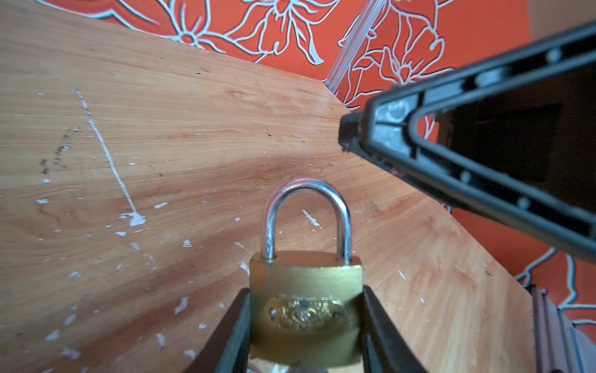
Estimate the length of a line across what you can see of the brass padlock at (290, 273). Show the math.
Physical span ≈ 4.6 cm
Edge pixels: (250, 273), (363, 273)
Span in the image = 363 - 250 = 113 px
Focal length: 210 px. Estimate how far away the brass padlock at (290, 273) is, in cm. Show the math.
Distance from the camera = focal length * physical span / span in the image = 210 * 4.6 / 113 = 8.5 cm
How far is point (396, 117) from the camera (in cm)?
6.3
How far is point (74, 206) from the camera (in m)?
0.157
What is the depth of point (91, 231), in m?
0.153
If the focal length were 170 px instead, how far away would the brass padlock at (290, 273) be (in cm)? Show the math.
Distance from the camera = focal length * physical span / span in the image = 170 * 4.6 / 113 = 6.9 cm
